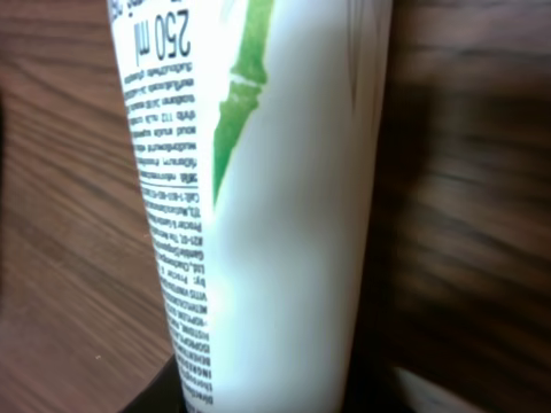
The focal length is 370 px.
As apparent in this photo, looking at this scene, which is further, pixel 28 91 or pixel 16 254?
pixel 16 254

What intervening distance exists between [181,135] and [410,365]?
80mm

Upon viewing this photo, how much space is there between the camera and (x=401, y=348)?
94 millimetres

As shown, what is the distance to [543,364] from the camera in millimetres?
80

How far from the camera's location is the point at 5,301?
0.658 feet

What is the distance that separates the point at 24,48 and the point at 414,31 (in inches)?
6.14

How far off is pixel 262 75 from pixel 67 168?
132 mm

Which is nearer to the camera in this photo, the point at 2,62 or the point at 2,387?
the point at 2,62

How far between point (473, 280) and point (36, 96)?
17.3 centimetres

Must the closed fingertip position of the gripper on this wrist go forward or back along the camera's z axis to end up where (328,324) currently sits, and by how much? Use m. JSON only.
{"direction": "back", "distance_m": 0.033}

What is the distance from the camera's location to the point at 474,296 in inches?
3.31

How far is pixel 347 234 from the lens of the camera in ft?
0.20

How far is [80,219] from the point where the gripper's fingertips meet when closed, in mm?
102

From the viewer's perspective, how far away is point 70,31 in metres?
0.14

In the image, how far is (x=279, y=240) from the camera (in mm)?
56

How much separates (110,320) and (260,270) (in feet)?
0.41

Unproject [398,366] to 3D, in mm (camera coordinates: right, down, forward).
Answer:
(31, 41, 95)

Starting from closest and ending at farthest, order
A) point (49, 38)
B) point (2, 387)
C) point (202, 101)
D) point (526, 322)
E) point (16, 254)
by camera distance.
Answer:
point (202, 101) → point (526, 322) → point (49, 38) → point (16, 254) → point (2, 387)

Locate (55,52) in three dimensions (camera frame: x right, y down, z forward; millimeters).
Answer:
(-86, -60, 143)

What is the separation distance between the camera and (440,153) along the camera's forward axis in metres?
0.08

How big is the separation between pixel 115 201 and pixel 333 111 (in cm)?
11.0

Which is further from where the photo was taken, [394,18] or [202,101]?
[394,18]

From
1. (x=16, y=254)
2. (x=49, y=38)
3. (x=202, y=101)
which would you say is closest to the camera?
(x=202, y=101)

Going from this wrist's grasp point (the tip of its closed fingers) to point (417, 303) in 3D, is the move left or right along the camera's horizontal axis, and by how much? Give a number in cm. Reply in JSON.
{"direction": "right", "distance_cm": 3.6}

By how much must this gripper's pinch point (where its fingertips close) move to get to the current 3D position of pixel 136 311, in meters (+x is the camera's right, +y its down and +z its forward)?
(-0.053, 0.007, 0.050)

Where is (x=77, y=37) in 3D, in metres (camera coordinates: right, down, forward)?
(-0.073, -0.063, 0.135)

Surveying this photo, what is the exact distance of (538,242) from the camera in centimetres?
7.6
